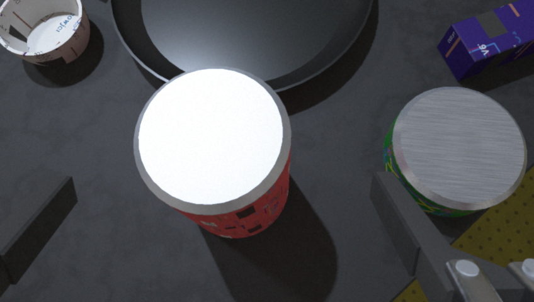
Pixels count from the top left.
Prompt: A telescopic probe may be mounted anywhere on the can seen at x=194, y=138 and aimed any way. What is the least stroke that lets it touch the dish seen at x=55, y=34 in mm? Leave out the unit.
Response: 129

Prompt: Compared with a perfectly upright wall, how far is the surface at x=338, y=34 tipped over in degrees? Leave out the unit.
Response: 58

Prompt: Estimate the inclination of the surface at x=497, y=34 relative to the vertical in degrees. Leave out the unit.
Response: 90

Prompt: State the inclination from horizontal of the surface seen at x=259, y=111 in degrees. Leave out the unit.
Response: 0

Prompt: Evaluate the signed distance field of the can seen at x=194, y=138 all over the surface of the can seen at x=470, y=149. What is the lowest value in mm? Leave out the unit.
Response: 69

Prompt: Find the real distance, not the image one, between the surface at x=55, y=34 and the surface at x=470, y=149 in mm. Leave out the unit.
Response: 330

